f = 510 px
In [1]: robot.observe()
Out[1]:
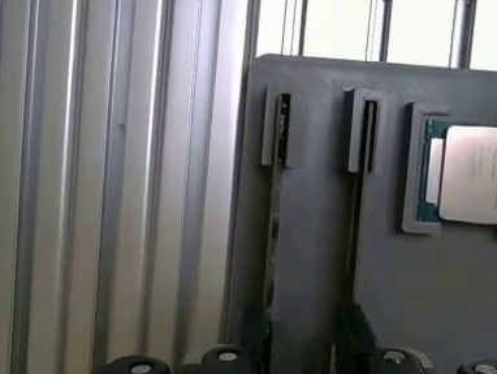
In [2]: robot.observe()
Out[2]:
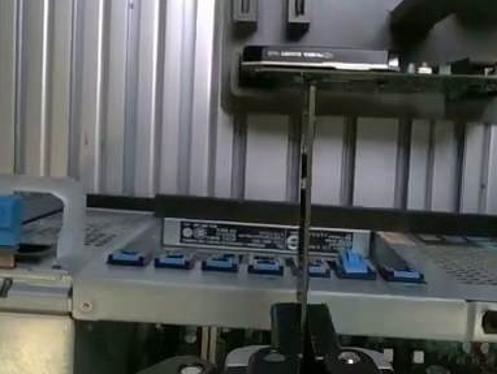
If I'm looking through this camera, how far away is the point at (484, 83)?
28.7 cm

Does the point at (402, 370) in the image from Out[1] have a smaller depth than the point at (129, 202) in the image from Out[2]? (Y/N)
Y

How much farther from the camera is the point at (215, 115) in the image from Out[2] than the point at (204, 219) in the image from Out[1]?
12.1 cm

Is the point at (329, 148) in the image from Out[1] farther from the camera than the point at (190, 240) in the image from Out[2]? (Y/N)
N

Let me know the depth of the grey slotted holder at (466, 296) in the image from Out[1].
23.9 cm

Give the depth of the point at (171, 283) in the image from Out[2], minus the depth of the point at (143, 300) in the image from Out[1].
-4.8 cm

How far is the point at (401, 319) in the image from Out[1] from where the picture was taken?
24.0 cm

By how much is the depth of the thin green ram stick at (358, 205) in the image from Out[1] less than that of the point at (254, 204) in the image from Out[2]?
12.6 cm

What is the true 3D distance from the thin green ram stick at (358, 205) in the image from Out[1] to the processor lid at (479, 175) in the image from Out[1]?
5.4 cm

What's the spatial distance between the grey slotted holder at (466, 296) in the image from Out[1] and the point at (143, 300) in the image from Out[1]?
15.4 cm

